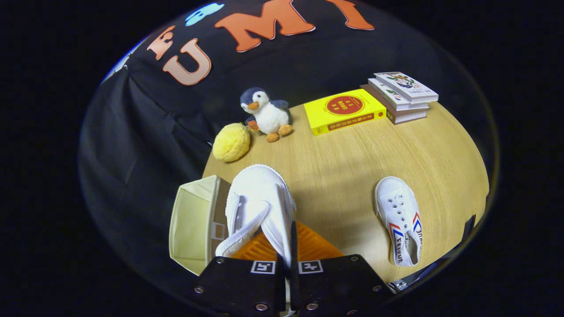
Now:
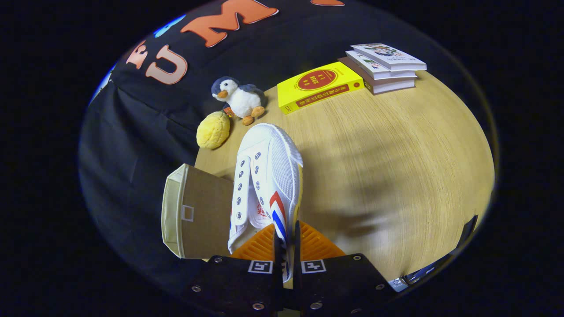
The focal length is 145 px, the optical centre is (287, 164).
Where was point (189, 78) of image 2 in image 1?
[208, 83]
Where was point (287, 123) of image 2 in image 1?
[317, 144]
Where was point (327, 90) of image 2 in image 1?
[356, 117]
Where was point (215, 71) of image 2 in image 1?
[234, 81]
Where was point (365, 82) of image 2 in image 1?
[388, 112]
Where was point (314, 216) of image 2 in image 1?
[352, 230]
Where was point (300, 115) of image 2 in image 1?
[331, 138]
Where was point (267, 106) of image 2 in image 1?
[292, 125]
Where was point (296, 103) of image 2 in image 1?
[327, 126]
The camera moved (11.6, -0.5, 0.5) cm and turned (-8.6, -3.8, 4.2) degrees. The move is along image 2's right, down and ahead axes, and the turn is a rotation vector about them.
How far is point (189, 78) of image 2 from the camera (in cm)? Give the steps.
Match in image 1: (208, 83)
Lens distortion: too large to triangulate
Depth ≈ 51.5 cm
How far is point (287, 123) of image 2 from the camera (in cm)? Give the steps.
Match in image 1: (317, 144)
Lens distortion: too large to triangulate
Depth ≈ 40.9 cm
